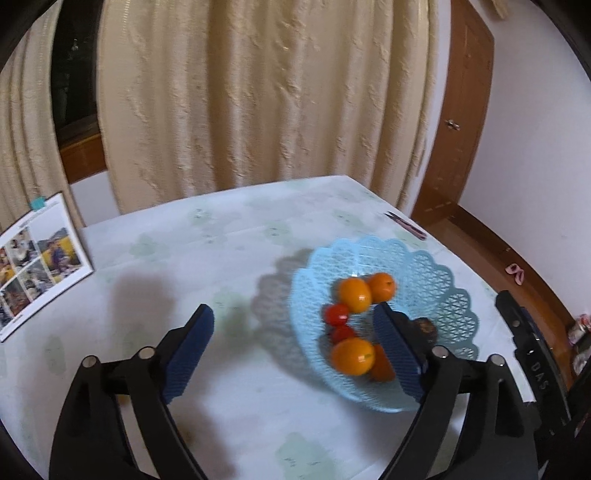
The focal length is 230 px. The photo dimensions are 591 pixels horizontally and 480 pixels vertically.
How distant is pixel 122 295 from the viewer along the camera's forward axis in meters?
0.239

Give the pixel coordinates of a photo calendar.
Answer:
[37, 258]

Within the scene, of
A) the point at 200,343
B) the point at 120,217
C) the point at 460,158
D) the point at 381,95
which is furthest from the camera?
the point at 460,158

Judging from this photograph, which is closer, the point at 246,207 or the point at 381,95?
the point at 246,207

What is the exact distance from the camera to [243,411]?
0.162 meters

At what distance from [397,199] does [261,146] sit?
27.81 inches

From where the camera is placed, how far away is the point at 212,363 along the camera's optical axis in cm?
19.6

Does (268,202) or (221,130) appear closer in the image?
(268,202)

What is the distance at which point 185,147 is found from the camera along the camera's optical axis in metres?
0.463

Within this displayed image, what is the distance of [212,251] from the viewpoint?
321 millimetres

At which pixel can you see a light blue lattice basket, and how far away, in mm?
(424, 273), 260 mm

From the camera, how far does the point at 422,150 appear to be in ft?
2.745

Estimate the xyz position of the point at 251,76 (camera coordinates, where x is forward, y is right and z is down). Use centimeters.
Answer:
(51.1, -11.8, -47.7)

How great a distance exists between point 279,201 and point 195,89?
16.05 inches

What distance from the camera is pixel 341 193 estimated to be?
492mm

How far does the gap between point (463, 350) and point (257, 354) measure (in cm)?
21.8

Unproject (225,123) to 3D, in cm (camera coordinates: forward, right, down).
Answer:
(50.8, -17.5, -31.0)

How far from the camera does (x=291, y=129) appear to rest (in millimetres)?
577

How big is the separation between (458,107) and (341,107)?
1232 millimetres
